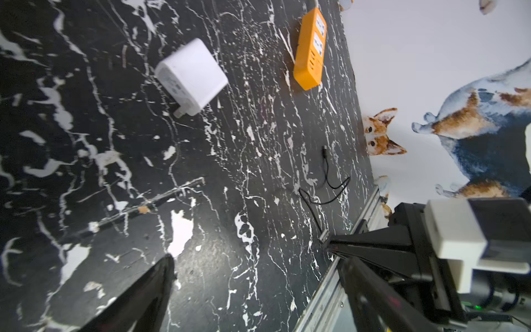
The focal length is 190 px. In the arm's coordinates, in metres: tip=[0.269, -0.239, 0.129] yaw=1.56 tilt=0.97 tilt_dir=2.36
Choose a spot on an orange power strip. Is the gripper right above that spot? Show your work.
Orange power strip: at (312, 36)
Going straight down, the gripper lands at: (172, 234)
Error right in the image ~ 0.221 m
Error up in the image ~ 0.313 m
Image right, in the arm's axes = (cos(yaw), sin(yaw)) = (cos(1.56), sin(1.56)) = (0.011, 1.000)
Image up, in the arm's axes = (-sin(yaw), cos(yaw)) = (-1.000, 0.011)
Move = error right * image right + error up * image up = 0.221 * (0.011, 1.000) + 0.313 * (-1.000, 0.011) = (-0.311, 0.224) m
New position = tip + move = (0.269, -0.239) + (-0.311, 0.224) = (-0.042, -0.015) m
Length of the move = sqrt((-0.311)**2 + 0.224**2) = 0.383 m
Lined up (within 0.02 m)? 0.383 >= 0.02, so no
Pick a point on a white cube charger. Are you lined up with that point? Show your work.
White cube charger: at (189, 73)
Going straight down, the gripper lands at: (172, 234)
Error right in the image ~ -0.006 m, ignoring height (the point only appears right of the landing spot because of the viewpoint)
Error up in the image ~ 0.139 m
Image right, in the arm's axes = (cos(yaw), sin(yaw)) = (cos(1.56), sin(1.56)) = (0.011, 1.000)
Image up, in the arm's axes = (-sin(yaw), cos(yaw)) = (-1.000, 0.011)
Move = error right * image right + error up * image up = -0.006 * (0.011, 1.000) + 0.139 * (-1.000, 0.011) = (-0.139, -0.004) m
New position = tip + move = (0.269, -0.239) + (-0.139, -0.004) = (0.130, -0.243) m
Length of the move = sqrt((-0.139)**2 + (-0.004)**2) = 0.139 m
Lined up (within 0.02 m)? 0.139 >= 0.02, so no
